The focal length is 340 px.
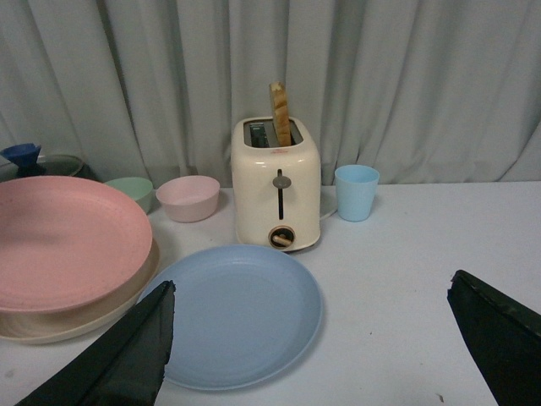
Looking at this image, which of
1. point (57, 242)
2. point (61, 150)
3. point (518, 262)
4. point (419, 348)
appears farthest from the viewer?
point (61, 150)

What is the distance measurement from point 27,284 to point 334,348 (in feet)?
1.169

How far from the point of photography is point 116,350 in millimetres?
71

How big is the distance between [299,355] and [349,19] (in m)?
0.502

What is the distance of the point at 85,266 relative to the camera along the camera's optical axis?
0.422m

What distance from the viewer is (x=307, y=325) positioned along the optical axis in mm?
388

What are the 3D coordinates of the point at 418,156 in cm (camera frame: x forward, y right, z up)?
(66.9, 29.5, 10.2)

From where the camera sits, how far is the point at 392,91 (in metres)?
0.585

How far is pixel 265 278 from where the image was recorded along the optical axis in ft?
1.541

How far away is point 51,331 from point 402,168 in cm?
64.7

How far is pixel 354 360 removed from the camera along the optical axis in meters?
0.364

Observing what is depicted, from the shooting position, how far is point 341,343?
1.255 feet

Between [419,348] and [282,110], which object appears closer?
[419,348]

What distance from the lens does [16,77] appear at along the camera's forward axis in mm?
576

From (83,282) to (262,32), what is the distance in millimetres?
450

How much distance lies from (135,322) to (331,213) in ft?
1.836

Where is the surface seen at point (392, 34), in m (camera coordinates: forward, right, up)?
(0.531, 0.194, 0.275)

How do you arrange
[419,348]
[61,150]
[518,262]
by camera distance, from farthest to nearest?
1. [61,150]
2. [518,262]
3. [419,348]

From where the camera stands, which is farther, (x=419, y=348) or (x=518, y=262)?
(x=518, y=262)

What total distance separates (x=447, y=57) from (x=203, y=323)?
569 millimetres

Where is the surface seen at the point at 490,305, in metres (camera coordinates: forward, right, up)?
(0.082, 0.054, -0.024)

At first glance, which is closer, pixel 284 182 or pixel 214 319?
pixel 214 319

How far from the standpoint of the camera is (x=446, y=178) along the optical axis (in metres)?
0.706
